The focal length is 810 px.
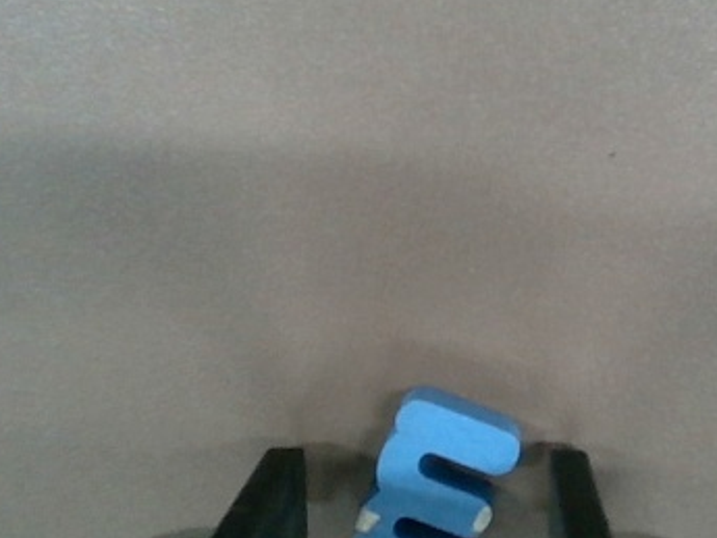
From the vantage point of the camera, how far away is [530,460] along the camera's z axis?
15.4 cm

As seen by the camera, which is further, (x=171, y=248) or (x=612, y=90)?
(x=171, y=248)

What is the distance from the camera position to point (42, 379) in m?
0.167

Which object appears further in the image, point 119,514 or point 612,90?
point 119,514

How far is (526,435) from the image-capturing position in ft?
0.501

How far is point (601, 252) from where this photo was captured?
0.143m

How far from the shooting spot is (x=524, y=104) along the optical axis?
0.140 metres

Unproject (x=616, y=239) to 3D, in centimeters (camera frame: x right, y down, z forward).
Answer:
(4.7, -0.5, 14.2)

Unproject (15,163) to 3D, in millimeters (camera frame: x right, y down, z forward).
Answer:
(-63, -20, 159)

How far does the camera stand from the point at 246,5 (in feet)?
0.477

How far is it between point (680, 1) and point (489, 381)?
0.077 metres

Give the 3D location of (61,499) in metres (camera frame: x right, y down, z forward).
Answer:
(-0.058, 0.045, 0.172)

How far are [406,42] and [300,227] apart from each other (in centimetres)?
3.9

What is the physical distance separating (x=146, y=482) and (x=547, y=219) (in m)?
0.094

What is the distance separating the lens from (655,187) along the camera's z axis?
0.139 m

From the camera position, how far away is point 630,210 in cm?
14.0

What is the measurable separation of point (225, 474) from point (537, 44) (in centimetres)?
10.1

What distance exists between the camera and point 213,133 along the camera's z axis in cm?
15.1

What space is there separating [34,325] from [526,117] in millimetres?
102

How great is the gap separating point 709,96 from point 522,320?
2.08 inches
